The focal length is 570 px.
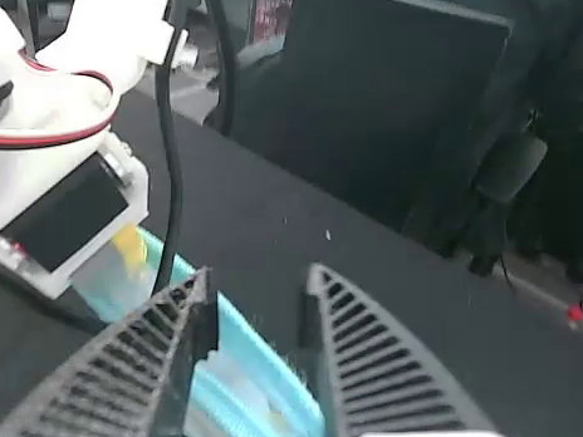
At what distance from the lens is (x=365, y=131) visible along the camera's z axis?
69.3cm

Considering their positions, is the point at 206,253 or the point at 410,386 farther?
the point at 206,253

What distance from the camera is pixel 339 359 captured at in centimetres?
9.9

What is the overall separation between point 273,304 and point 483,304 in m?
0.169

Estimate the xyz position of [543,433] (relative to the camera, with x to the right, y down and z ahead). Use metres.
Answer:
(0.164, 0.140, 0.392)

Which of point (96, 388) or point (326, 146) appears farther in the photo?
point (326, 146)

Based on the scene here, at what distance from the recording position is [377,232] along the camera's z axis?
1.689 feet

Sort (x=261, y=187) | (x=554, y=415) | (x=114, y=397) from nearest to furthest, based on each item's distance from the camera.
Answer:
1. (x=114, y=397)
2. (x=554, y=415)
3. (x=261, y=187)

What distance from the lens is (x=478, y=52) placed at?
577mm

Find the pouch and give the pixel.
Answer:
[255,384]

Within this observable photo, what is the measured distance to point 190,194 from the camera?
520mm

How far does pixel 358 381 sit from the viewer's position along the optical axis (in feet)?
0.309

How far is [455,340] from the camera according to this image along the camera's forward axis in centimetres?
43.9

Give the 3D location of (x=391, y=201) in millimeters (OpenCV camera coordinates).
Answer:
(126, -22, 725)

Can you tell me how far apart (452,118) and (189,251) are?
13.31 inches

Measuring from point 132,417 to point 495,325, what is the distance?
41.7 centimetres

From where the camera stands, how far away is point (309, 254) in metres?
0.483

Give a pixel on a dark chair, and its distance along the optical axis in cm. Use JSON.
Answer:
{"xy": [392, 102], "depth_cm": 65.4}

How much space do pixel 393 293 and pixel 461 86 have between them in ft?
0.856
